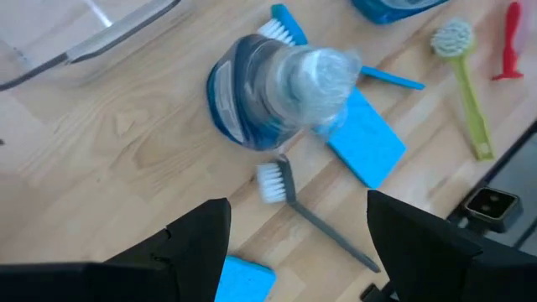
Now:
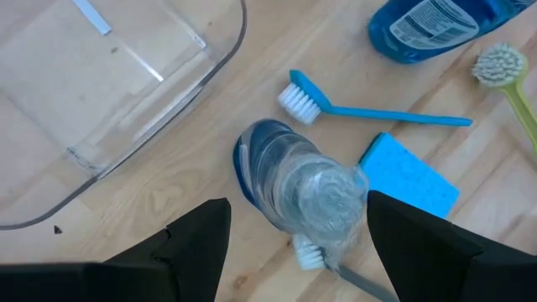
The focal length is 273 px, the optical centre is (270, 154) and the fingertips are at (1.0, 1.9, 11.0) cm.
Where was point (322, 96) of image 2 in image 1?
[301, 34]
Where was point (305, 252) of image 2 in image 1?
[270, 184]
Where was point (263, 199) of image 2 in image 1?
[253, 91]
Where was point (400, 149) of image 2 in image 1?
[364, 102]
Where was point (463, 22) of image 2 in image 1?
out of view
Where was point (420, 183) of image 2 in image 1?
[376, 136]
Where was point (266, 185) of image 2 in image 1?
[257, 78]
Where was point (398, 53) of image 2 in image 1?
[372, 9]
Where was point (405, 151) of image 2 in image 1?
[367, 104]
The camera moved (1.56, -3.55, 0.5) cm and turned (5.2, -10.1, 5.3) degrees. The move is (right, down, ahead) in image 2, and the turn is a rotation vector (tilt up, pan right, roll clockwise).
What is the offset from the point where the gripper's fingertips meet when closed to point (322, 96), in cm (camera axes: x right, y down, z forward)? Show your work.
Match in image 1: (301, 34)
Lens distortion: small
Without the rotation = (301, 34) rotated by (-5.2, 10.1, -5.3) degrees = (339, 55)
Parallax in y = 55 - 96 = -41 px
Pixels from centre = 55 - 154 = -99 px
Depth = (focal length * move down - pixels from centre * move ahead) / parallax = (273 * (-3.55) - (-99) * 0.5) / (-41) = (-969.15 - (-49.5)) / (-41) = -919.65 / (-41) = 22.4 cm
Right of the camera = (x - centre x) * depth / focal length = (322 - 270) * 22.4 / 273 = 4.3 cm
Down from the camera = (y - centre y) * depth / focal length = (96 - 154) * 22.4 / 273 = -4.8 cm
From the fingertips = (right, down, depth) - fingertips = (4.3, -4.8, 22.4) - (1.0, 1.9, 11.0) = (3.3, -6.7, 11.4) cm
Between the fingers? no
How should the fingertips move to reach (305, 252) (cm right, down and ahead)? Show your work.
Match in image 1: (270, 184)
Lens distortion: small
Without the rotation = (270, 184) rotated by (-5.2, 10.1, -5.3) degrees = (323, 208)
Parallax in y = 208 - 252 = -44 px
Pixels from centre = 208 - 154 = 54 px
Depth = (focal length * move down - pixels from centre * move ahead) / parallax = (273 * (-3.55) - 54 * 0.5) / (-44) = (-969.15 - 27) / (-44) = -996.15 / (-44) = 22.6 cm
Right of the camera = (x - centre x) * depth / focal length = (305 - 270) * 22.6 / 273 = 2.9 cm
Down from the camera = (y - centre y) * depth / focal length = (252 - 154) * 22.6 / 273 = 8.1 cm
From the fingertips = (right, down, depth) - fingertips = (2.9, 8.1, 22.6) - (1.0, 1.9, 11.0) = (1.9, 6.2, 11.6) cm
Between the fingers? no
